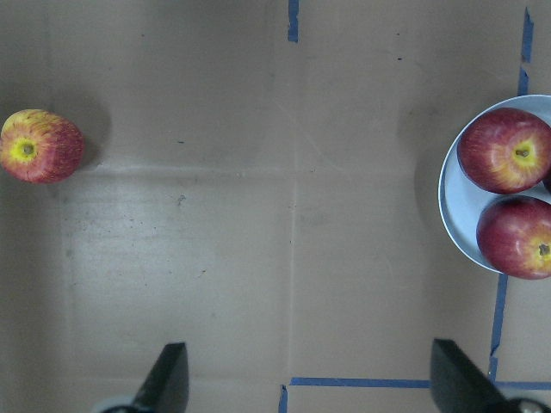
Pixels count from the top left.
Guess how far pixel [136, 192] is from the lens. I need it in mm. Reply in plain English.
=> Pixel [136, 192] sits 427 millimetres from the camera.
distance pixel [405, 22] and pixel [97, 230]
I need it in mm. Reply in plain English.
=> The distance from pixel [405, 22] to pixel [97, 230] is 386 millimetres.
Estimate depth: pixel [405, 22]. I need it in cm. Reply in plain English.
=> Along the camera's viewing axis, pixel [405, 22] is 39.7 centimetres out.
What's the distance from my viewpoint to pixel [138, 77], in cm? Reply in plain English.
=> The depth of pixel [138, 77] is 40.8 centimetres.
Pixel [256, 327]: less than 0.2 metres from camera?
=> No.
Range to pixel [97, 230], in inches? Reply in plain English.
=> Relative to the camera, pixel [97, 230] sits at a depth of 17.1 inches.
